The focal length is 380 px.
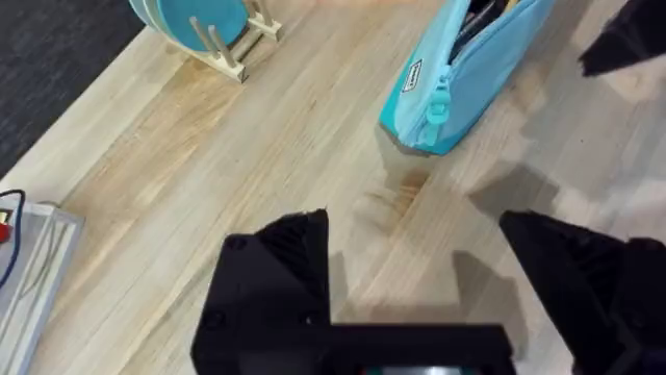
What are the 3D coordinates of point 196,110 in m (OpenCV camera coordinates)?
(-0.153, -0.092, 0.433)

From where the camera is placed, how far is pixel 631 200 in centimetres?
33.5

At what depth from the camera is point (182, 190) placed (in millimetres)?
400

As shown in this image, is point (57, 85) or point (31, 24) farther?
point (31, 24)

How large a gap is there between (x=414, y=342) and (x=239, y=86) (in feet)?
1.262

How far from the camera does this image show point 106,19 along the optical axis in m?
1.746

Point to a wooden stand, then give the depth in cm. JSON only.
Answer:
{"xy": [228, 66], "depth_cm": 42.3}

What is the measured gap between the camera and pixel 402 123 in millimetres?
344

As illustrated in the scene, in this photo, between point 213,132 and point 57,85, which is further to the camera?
point 57,85

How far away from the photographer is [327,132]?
0.400 meters

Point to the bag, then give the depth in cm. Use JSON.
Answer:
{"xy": [463, 73], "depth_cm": 31.0}

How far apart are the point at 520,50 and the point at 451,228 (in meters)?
0.178

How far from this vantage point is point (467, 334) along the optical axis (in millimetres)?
117

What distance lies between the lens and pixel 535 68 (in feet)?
1.285

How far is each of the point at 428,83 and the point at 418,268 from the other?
16.0cm

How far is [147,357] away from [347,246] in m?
0.209

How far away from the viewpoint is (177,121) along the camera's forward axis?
0.431m

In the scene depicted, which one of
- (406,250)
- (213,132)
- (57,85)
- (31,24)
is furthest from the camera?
(31,24)

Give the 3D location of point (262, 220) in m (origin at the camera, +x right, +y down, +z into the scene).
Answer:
(-0.067, 0.029, 0.376)
